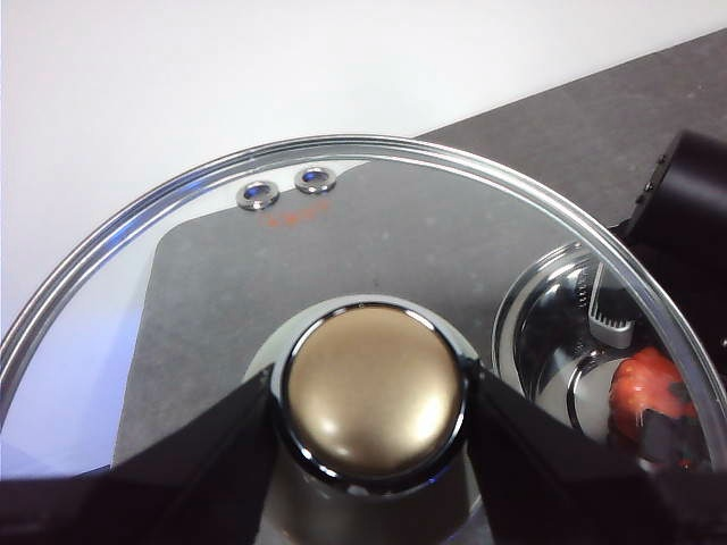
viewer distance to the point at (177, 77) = 70 cm
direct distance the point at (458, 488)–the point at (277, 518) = 4 cm
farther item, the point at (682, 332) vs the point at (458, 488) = The point at (682, 332)
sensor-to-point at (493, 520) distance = 10 cm
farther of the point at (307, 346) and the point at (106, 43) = The point at (106, 43)
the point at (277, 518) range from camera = 11 cm
